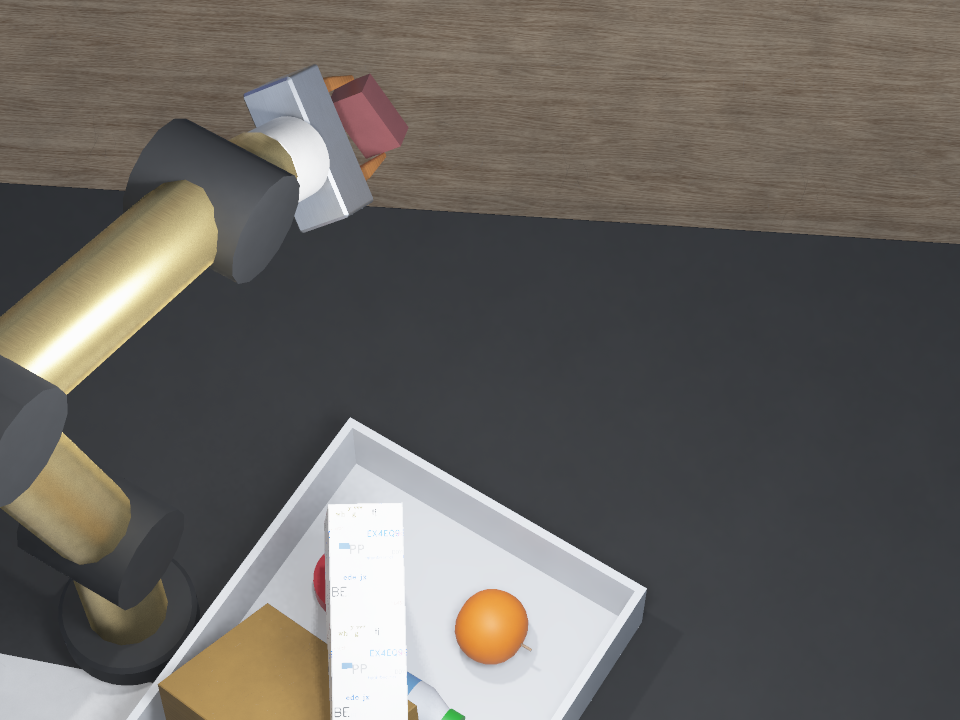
I want to know how far the block at (369, 116) is from the camera. Reply in plain English.
The block at (369, 116) sits 2.01 m from the camera.
Is pixel (302, 674) more distant from the camera than 0.9 m? Reply YES or NO.
YES
Give the depth of pixel (528, 550) relative to the camera. Reply in plain English.
From the viewpoint of this photo, pixel (528, 550) is 2.11 m away.
